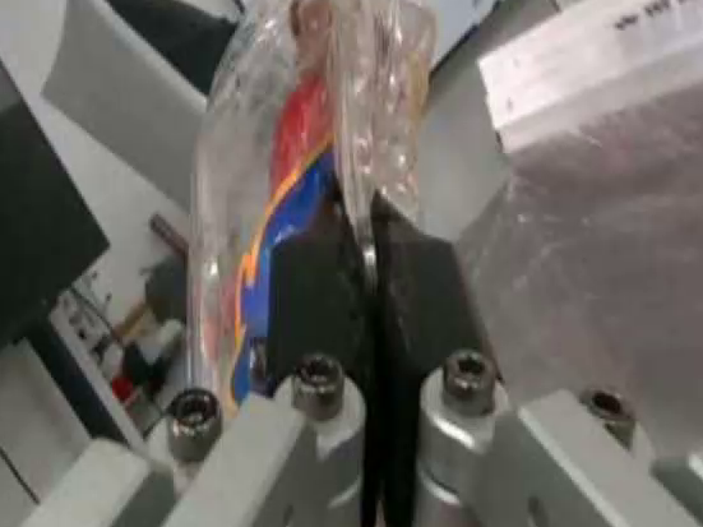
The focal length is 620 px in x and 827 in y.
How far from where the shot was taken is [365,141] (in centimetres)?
13.7

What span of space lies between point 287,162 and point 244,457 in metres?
0.079

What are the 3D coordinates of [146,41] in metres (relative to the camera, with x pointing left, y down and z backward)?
(0.469, -0.379, -1.356)

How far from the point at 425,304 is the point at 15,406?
122.2cm

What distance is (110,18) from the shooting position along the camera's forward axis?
1.332m

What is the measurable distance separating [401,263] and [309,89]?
0.048 m

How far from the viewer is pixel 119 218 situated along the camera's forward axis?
2.683m

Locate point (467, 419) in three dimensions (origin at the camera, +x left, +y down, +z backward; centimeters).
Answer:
(-1.6, 1.7, -9.2)

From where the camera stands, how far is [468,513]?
9.3cm

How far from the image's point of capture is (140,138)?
5.037ft

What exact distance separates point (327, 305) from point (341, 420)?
2.0cm

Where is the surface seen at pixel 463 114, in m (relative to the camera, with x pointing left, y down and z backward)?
(-0.503, -0.516, -2.871)

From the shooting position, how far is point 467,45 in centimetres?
281.0

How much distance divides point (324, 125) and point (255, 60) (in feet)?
0.100

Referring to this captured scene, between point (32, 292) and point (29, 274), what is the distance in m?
0.033

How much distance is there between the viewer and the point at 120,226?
268.8cm

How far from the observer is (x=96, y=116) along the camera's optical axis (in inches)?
60.81

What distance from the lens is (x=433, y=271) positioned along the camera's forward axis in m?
0.117
